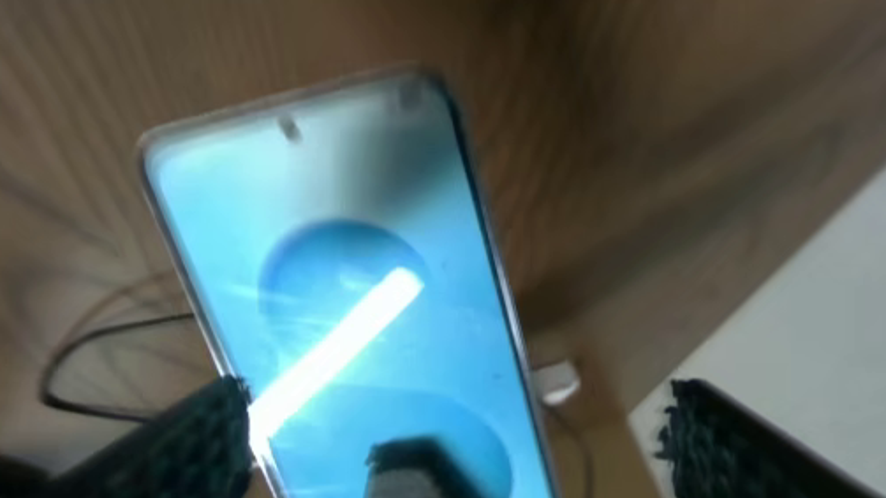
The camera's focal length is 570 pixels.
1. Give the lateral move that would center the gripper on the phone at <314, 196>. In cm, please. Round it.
I'd say 3cm left.
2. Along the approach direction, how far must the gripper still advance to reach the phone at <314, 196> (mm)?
Roughly 35mm.
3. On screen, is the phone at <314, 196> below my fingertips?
No.
